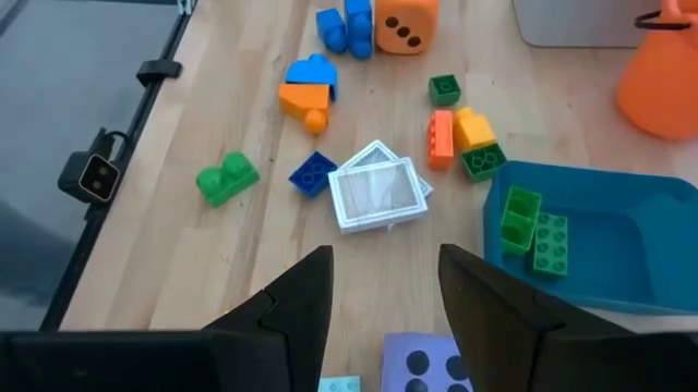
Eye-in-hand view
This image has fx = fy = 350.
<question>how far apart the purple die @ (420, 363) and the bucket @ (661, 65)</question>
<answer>15.3 in</answer>
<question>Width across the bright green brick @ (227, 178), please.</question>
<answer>1.4 in</answer>
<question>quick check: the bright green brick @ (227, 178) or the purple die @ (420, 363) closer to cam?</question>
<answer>the purple die</answer>
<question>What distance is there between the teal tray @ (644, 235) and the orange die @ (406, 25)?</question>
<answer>14.4 in</answer>
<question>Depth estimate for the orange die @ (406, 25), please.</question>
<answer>17.8 in</answer>
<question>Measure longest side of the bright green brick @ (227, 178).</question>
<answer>2.4 in</answer>
